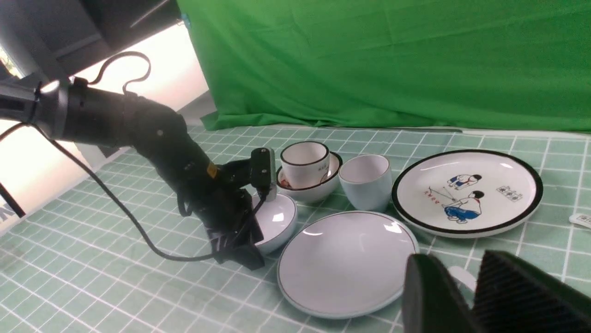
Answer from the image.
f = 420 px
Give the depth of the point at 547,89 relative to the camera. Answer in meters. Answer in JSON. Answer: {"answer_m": 0.639}
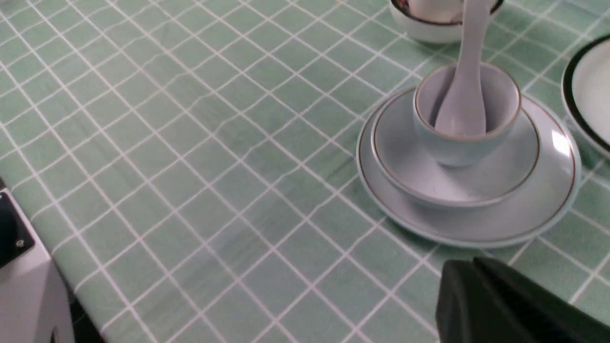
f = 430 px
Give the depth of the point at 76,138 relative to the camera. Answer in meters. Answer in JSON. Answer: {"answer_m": 0.458}
